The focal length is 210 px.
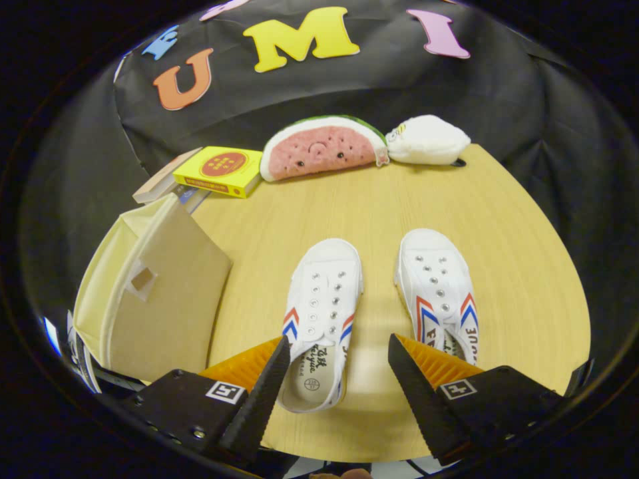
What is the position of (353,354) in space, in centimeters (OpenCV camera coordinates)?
(3.3, 14.0, 19.5)

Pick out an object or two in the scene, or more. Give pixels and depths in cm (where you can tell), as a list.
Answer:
- white plush [428,140]: 36.1 cm
- wooden table [443,199]: 34.0 cm
- cream fabric storage box [144,293]
- yellow box [220,171]: 50.4 cm
- watermelon-slice plush [323,146]: 42.8 cm

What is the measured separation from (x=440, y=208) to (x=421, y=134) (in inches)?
8.00

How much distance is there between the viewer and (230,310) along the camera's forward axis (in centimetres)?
28.2

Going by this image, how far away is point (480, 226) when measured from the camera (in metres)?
0.273

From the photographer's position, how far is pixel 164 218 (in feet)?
0.684

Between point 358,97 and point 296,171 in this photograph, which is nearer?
point 296,171

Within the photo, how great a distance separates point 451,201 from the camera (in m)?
0.331

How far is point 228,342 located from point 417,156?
0.524 m

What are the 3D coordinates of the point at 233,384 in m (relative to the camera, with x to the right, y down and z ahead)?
(-0.045, 0.080, 0.074)

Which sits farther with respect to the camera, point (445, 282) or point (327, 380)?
point (445, 282)

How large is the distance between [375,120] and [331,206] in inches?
19.20

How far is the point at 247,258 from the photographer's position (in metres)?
0.355

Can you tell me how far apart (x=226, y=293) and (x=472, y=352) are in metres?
0.335

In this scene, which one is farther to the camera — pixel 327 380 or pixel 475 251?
pixel 475 251

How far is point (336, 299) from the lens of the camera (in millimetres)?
204

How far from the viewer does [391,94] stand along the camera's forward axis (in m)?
0.528

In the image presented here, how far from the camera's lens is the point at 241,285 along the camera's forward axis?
31.3 cm
